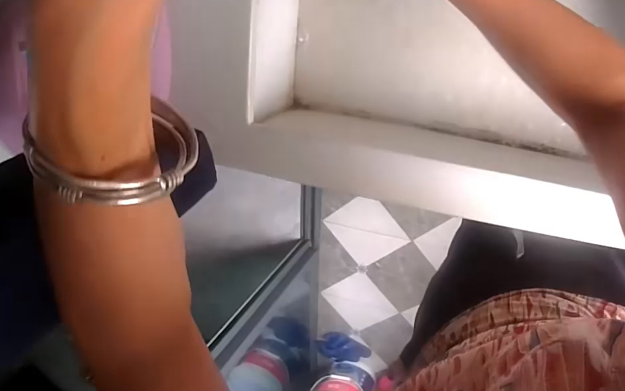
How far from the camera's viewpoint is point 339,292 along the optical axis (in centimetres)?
186.4

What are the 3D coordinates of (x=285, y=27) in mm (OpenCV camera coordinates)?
(-41, -222, 512)

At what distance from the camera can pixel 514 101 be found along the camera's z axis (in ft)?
1.497

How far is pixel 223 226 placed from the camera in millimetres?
2110

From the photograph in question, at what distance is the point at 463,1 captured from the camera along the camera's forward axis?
0.769ft

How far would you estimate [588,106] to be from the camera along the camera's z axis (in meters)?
0.204

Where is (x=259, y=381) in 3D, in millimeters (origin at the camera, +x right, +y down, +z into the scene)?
(-285, 920, 1865)

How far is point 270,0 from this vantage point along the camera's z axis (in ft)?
1.475

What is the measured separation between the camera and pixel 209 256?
232.5cm

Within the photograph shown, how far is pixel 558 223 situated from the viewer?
345mm

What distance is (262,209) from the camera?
187.3cm
